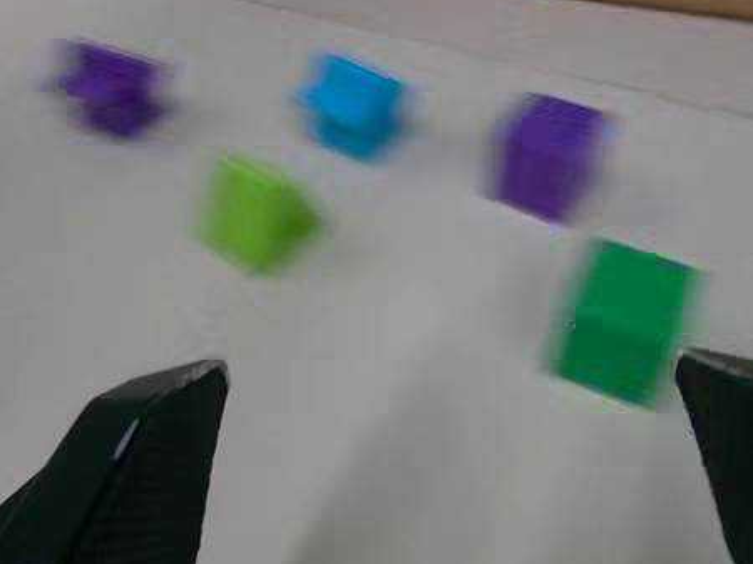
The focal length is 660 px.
how wide the dark green block is? Give it in m. No need to be exact. Return JSON.
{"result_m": 0.03}
i need the depth for the dark green block
Give it in m. No need to be exact. Return JSON.
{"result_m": 0.16}
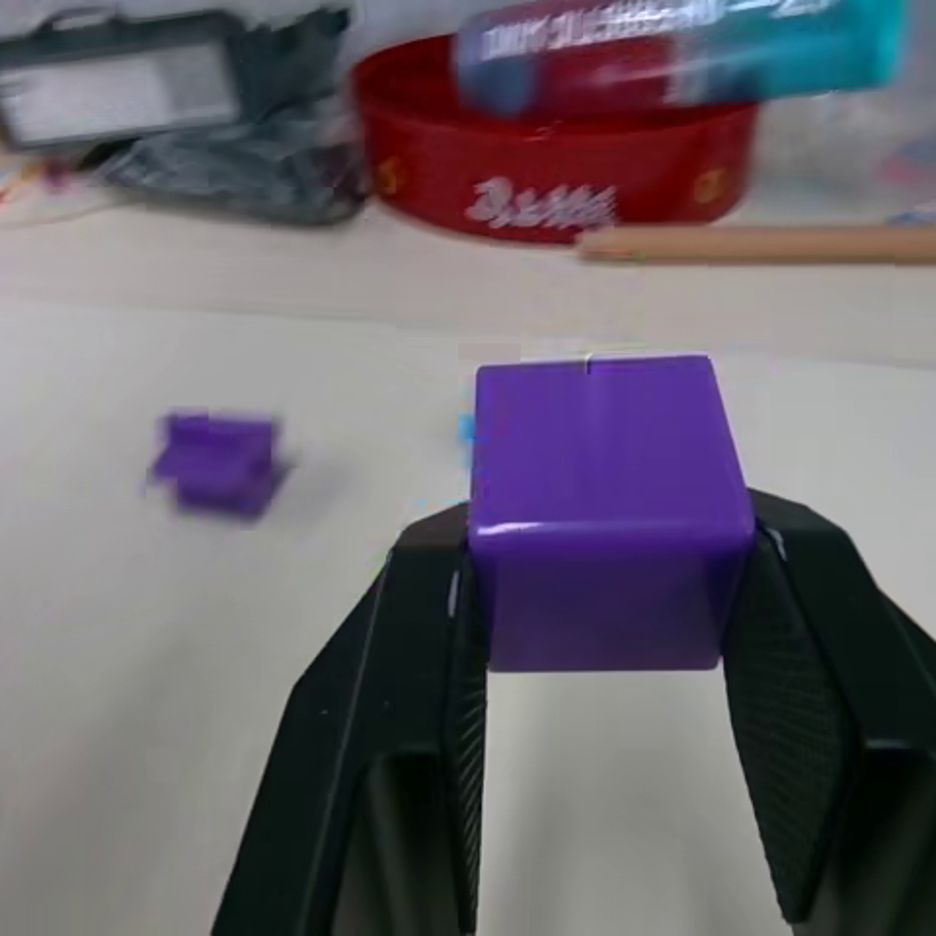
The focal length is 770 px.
how wide the purple block is? Give it in m. No need to be exact. Return JSON.
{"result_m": 0.03}
i need the depth for the purple block
Give it in m. No need to be exact. Return JSON.
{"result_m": 0.08}
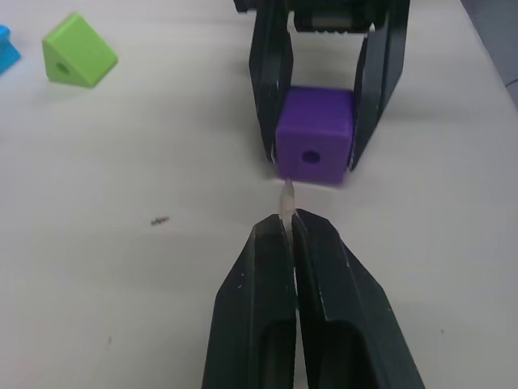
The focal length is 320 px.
how wide the purple cube is? Give it in m. No need to be exact. Return JSON.
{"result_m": 0.03}
i need the depth for the purple cube
Give it in m. No need to be exact. Return JSON.
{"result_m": 0.12}
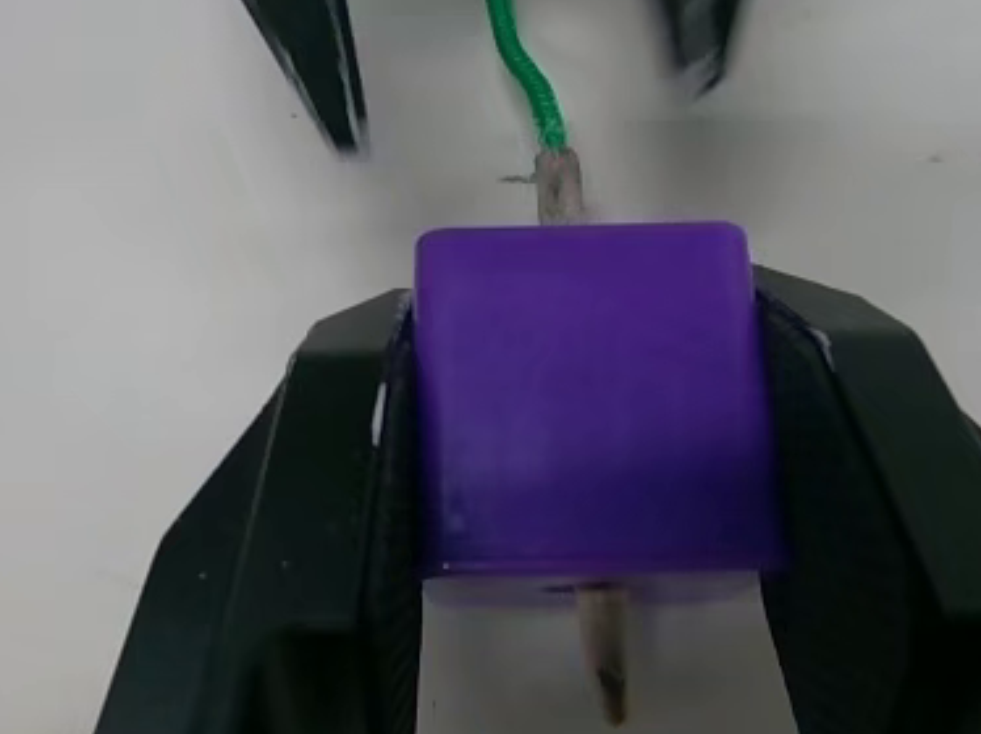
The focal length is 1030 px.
i need the depth for the purple cube
Give it in m. No need to be exact. Return JSON.
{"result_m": 0.08}
